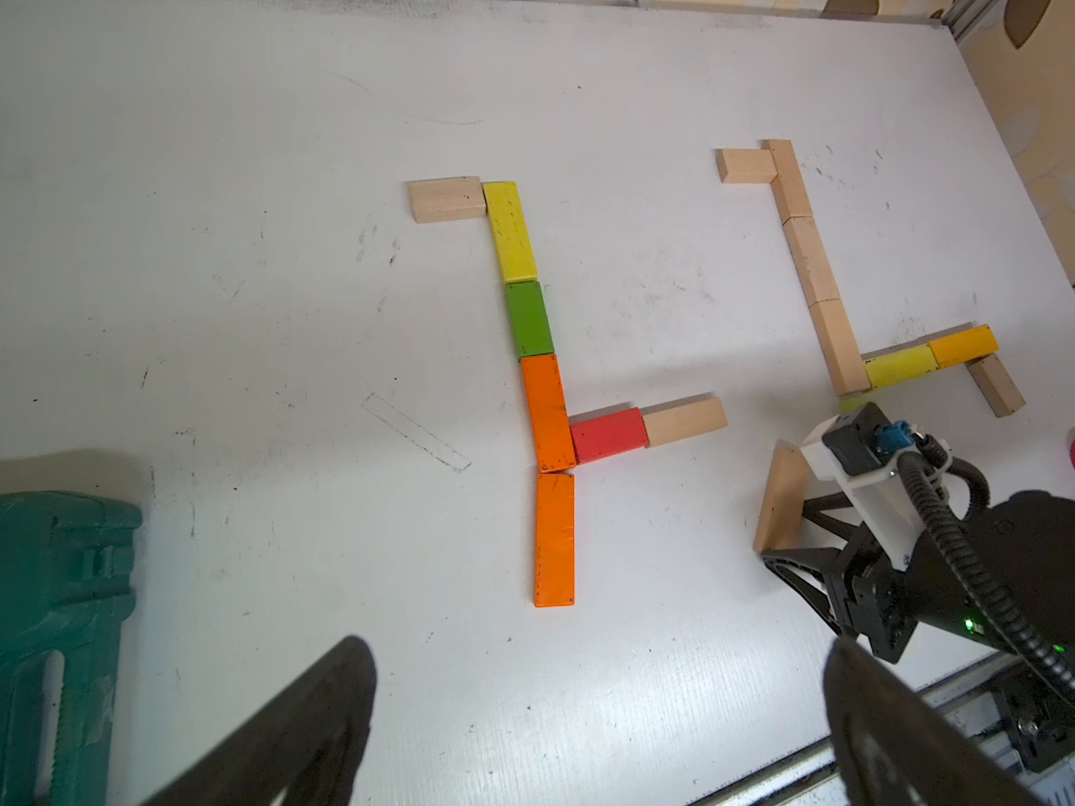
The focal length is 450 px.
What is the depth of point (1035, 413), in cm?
49.2
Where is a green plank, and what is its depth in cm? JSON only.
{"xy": [532, 334], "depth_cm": 36.9}
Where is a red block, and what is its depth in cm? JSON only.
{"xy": [604, 436], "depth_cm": 36.0}
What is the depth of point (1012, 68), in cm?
62.8
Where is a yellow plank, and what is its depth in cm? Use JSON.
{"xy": [500, 190], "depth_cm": 39.7}
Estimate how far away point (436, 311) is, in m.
0.368
